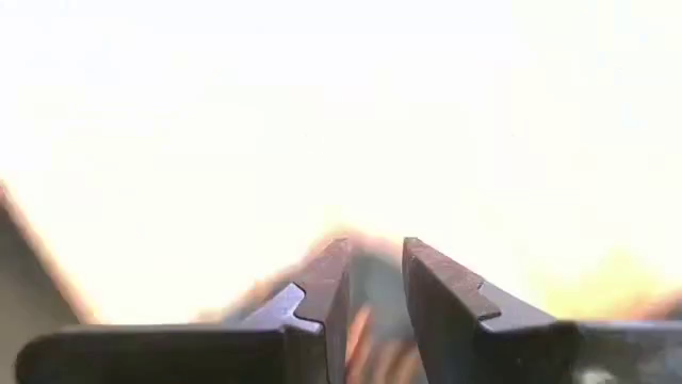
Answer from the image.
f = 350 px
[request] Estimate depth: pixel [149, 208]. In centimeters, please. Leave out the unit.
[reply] 27.9
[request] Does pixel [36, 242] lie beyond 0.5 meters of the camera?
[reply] no
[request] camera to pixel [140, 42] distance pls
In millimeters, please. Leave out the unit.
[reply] 268
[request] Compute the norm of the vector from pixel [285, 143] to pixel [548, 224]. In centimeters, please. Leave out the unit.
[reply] 19.4
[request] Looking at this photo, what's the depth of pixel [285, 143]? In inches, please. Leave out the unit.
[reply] 10.2
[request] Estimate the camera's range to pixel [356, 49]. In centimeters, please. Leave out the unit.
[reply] 24.5
